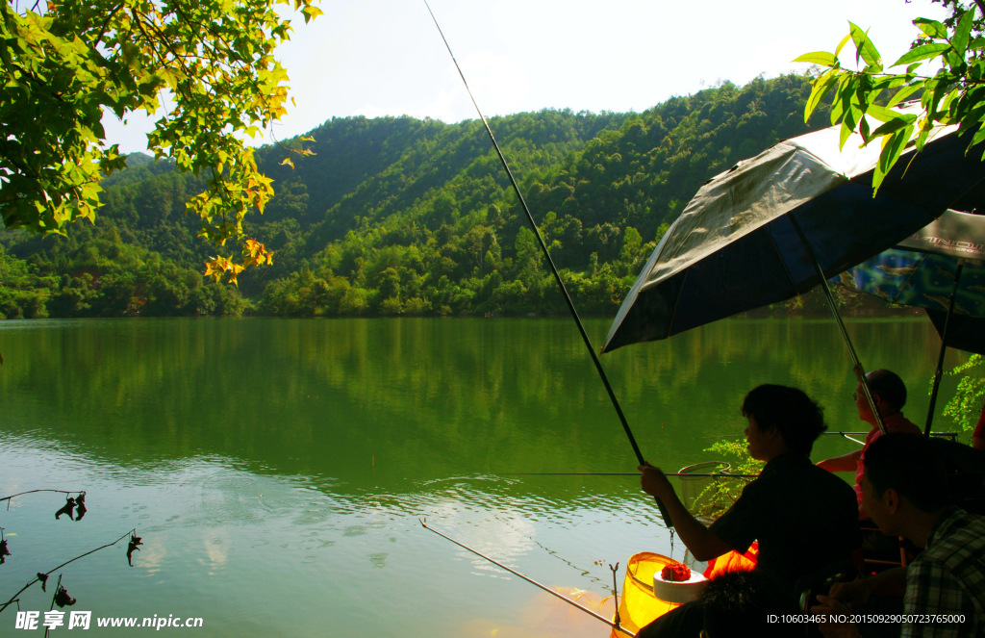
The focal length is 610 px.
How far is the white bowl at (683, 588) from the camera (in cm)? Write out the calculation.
Edges: (653, 584), (707, 582)
True size ~ 21.6 cm
Apparent size = sqrt((707 - 653)**2 + (584 - 582)**2) = 54 px
Depth = focal length * true size / apparent size = 610 * 21.6 / 54 = 244.0 cm
